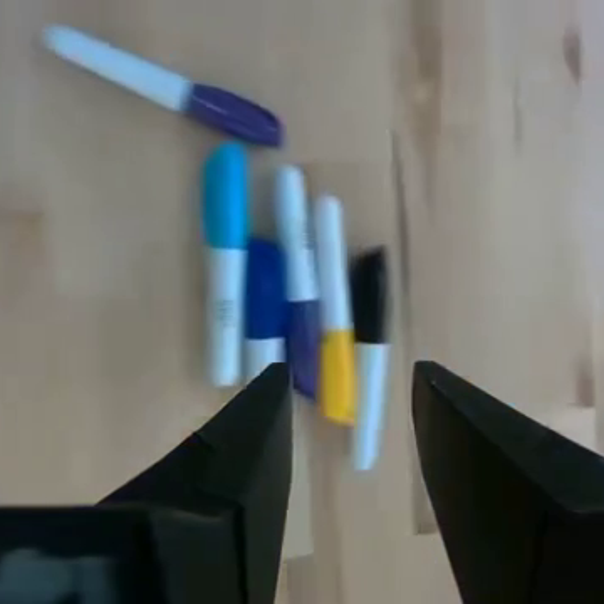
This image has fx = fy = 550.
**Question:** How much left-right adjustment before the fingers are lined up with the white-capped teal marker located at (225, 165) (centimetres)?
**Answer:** 4.1 cm to the left

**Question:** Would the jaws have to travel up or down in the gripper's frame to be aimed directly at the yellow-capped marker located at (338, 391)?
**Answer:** down

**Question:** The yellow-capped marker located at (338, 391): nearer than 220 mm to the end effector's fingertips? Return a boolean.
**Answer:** true

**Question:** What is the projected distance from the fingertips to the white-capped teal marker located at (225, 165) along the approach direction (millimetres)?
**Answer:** 104 mm

